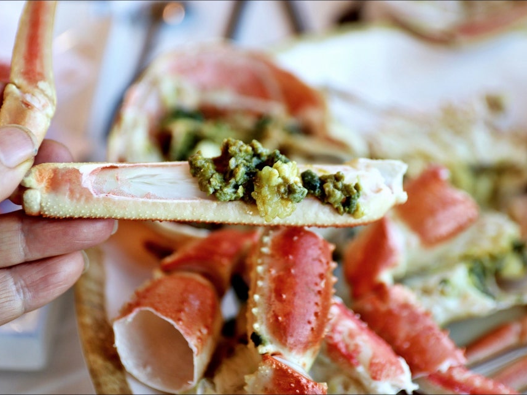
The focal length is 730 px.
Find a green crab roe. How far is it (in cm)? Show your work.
Position in the image: (269, 180)
Edges: (189, 163), (357, 200)
Size in the image = √((357 - 189)² + (200 - 163)²) = 172 px
Physical size ≈ 5.3 cm
Distance = focal length × physical size / size in the image = 730 × 5.3 / 172 = 22.5 cm
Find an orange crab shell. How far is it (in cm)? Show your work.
Position in the image: (291, 293)
Edges: (288, 359), (292, 227)
Size in the image = √((292 - 288)² + (359 - 227)²) = 132 px
Physical size ≈ 4.3 cm
Distance = focal length × physical size / size in the image = 730 × 4.3 / 132 = 23.8 cm
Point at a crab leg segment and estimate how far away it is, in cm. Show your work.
Position in the image: (188, 195)
Edges: (25, 192), (406, 195)
Size in the image = √((406 - 25)² + (195 - 192)²) = 381 px
Physical size ≈ 11.7 cm
Distance = focal length × physical size / size in the image = 730 × 11.7 / 381 = 22.4 cm
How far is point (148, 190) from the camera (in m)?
0.22
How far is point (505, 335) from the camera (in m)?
0.29
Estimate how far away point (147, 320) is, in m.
0.25
